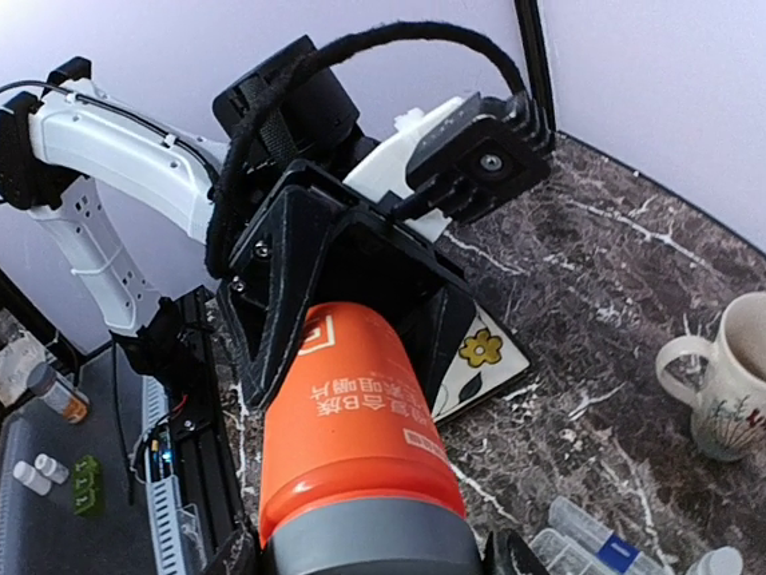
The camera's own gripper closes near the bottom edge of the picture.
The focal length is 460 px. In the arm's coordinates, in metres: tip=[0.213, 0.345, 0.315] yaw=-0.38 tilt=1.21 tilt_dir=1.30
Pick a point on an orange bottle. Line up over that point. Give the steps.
Orange bottle: pixel (361, 508)
Going straight down, the gripper lands at: (372, 554)
Offset right in the image ≈ 0.002 m
Offset up in the image ≈ 0.005 m
Image right, in the arm's axes = (cos(yaw), sin(yaw)) = (cos(-0.38), sin(-0.38)) = (0.929, -0.371)
Image up, in the arm's axes = (-sin(yaw), cos(yaw)) = (0.371, 0.929)
Move = offset right × image right + offset up × image up = 0.002 × (0.929, -0.371) + 0.005 × (0.371, 0.929) = (0.004, 0.004) m
Goal = tip + move = (0.213, 0.345) + (0.004, 0.004) = (0.217, 0.349) m
Length of the move = √(0.004² + 0.004²) = 0.006 m
Lined up already (within 0.02 m)? 0.006 < 0.02, so yes
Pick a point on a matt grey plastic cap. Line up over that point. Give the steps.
Matt grey plastic cap: pixel (364, 568)
Going straight down, the gripper lands at: (372, 554)
Offset right in the image ≈ 0.003 m
Offset up in the image ≈ -0.007 m
Image right, in the arm's axes = (cos(yaw), sin(yaw)) = (cos(-0.38), sin(-0.38)) = (0.929, -0.371)
Image up, in the arm's axes = (-sin(yaw), cos(yaw)) = (0.371, 0.929)
Move = offset right × image right + offset up × image up = 0.003 × (0.929, -0.371) + (-0.007) × (0.371, 0.929) = (0.000, -0.008) m
Goal = tip + move = (0.213, 0.345) + (0.000, -0.008) = (0.213, 0.337) m
Length of the move = √(0.000² + (-0.008)²) = 0.008 m
Lined up already (within 0.02 m)? 0.008 < 0.02, so yes
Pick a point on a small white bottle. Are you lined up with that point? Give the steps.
Small white bottle: pixel (718, 568)
Going straight down, the gripper lands at: (372, 554)
Offset right in the image ≈ 0.185 m
Offset up in the image ≈ 0.001 m
Image right, in the arm's axes = (cos(yaw), sin(yaw)) = (cos(-0.38), sin(-0.38)) = (0.929, -0.371)
Image up, in the arm's axes = (-sin(yaw), cos(yaw)) = (0.371, 0.929)
Move = offset right × image right + offset up × image up = 0.185 × (0.929, -0.371) + 0.001 × (0.371, 0.929) = (0.172, -0.068) m
Goal = tip + move = (0.213, 0.345) + (0.172, -0.068) = (0.385, 0.277) m
Length of the move = √(0.172² + (-0.068)²) = 0.185 m
Lined up (within 0.02 m)? 0.185 ≥ 0.02, so no
